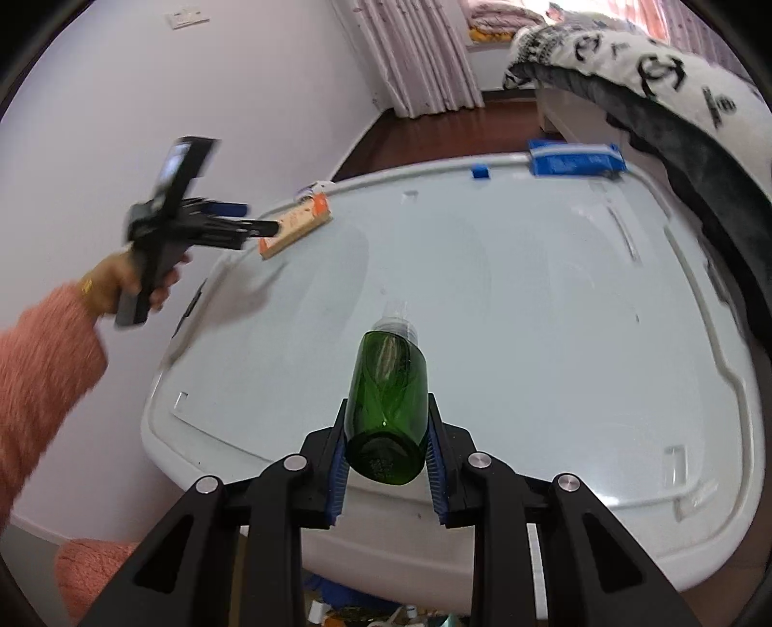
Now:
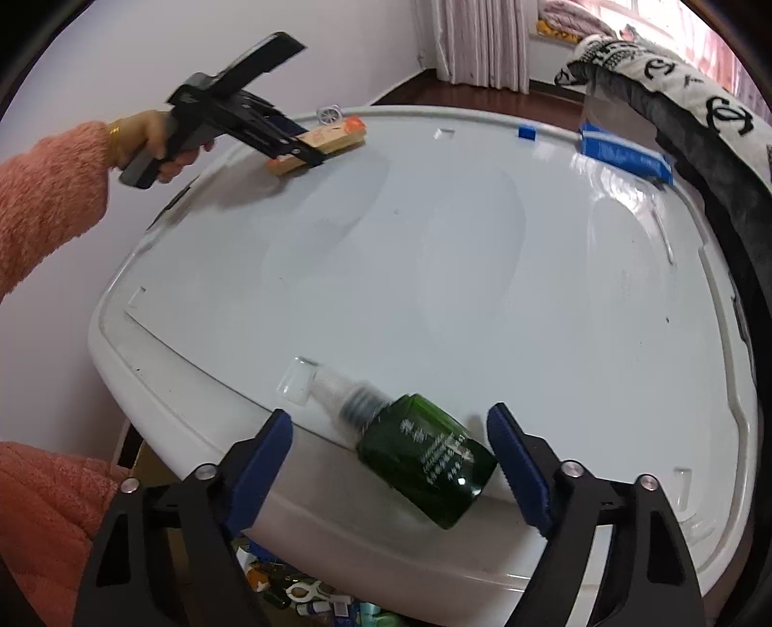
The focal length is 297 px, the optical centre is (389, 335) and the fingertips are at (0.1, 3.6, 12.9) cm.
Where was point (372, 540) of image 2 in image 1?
[410, 556]
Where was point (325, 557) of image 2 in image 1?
[376, 577]
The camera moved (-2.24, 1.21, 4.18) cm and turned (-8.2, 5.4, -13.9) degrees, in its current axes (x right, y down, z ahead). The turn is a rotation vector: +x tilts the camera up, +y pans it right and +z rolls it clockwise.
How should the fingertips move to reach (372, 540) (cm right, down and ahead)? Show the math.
In image 1: (410, 556)
Lens distortion: too large to triangulate
Estimated depth ≈ 11.3 cm
Right of the camera ≈ -0.8 cm
Down from the camera ≈ 9.5 cm
Offset = (right, down, depth) - fingertips = (-0.8, 9.5, 11.3) - (0.1, 3.6, 12.9) = (-0.9, 5.9, -1.6) cm
Would closing now pinch that exact spot? no
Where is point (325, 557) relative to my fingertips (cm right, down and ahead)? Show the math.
In image 1: (376, 577)
Lens distortion: too large to triangulate
Estimated depth ≈ 11.0 cm
Right of the camera ≈ -3.0 cm
Down from the camera ≈ 10.6 cm
Offset = (right, down, depth) - fingertips = (-3.0, 10.6, 11.0) - (0.1, 3.6, 12.9) = (-3.1, 7.0, -1.9) cm
Would closing now pinch that exact spot? no
